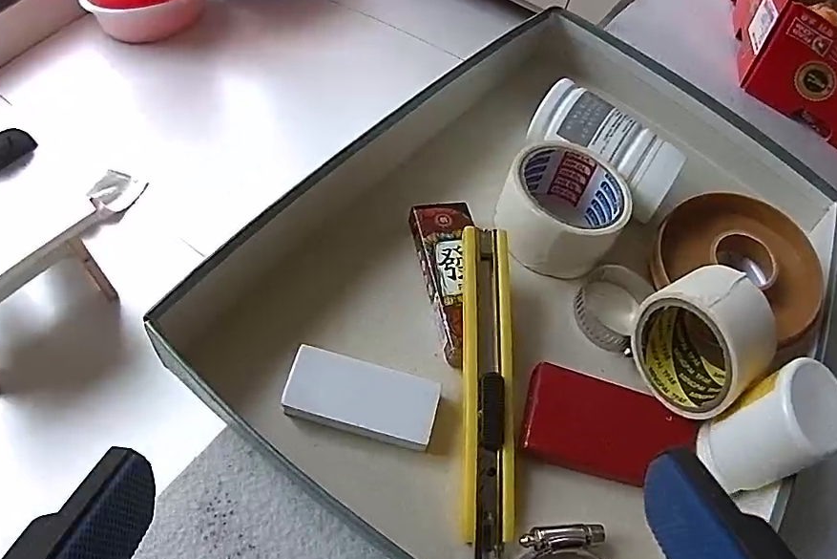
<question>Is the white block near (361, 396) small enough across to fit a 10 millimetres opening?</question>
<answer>no</answer>
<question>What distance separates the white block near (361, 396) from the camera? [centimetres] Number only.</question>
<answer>18.8</answer>
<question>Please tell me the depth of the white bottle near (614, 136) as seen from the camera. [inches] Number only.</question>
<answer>9.3</answer>
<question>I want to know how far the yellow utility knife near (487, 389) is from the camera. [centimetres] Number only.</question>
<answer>18.9</answer>
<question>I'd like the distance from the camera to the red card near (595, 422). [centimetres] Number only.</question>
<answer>19.2</answer>
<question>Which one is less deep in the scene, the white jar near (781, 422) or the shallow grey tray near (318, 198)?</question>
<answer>white jar</answer>
